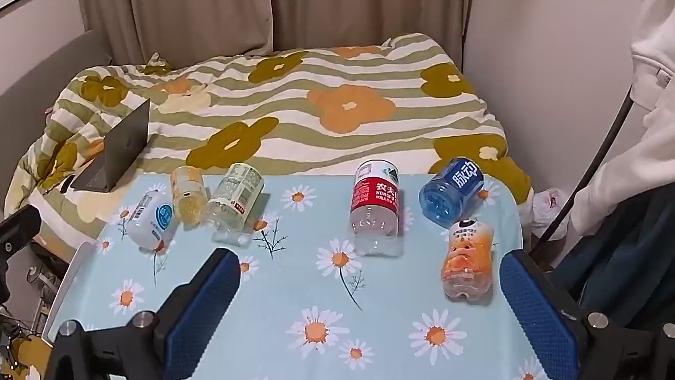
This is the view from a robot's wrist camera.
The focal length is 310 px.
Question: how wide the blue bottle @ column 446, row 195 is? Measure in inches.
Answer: 2.4 inches

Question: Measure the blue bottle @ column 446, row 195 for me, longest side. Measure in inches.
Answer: 4.0 inches

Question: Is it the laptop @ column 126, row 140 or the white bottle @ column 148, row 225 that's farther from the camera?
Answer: the laptop

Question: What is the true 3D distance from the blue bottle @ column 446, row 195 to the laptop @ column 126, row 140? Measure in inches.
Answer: 38.6 inches

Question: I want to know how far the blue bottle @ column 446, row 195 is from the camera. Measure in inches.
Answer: 15.6 inches

